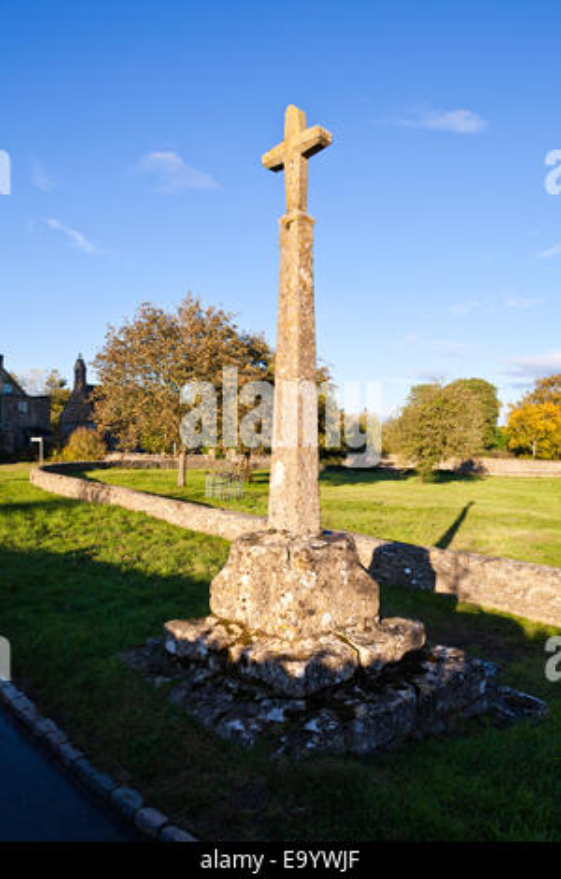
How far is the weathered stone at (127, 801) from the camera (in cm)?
429.7
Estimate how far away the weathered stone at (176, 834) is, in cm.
389.6
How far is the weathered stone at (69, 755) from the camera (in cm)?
498.8
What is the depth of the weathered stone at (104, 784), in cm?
453.5
